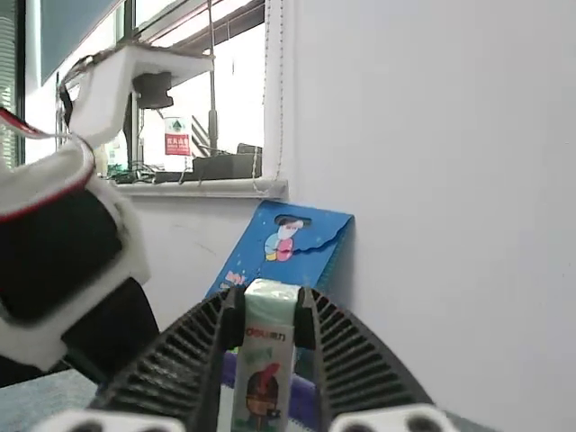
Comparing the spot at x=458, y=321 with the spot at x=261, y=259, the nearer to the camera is the spot at x=458, y=321.
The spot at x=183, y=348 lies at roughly 3.8 inches from the camera.
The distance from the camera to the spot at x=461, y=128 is 18.1 inches.
